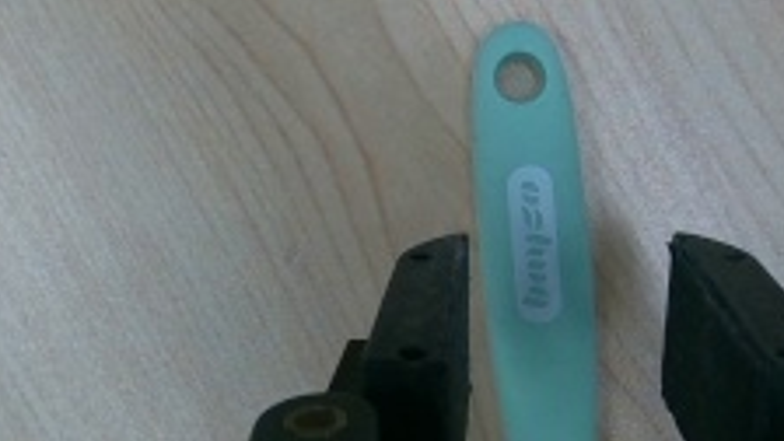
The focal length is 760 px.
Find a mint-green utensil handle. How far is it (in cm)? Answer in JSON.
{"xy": [537, 180], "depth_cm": 12.3}
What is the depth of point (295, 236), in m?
0.126
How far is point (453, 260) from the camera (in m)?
0.092
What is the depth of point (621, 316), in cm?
12.9
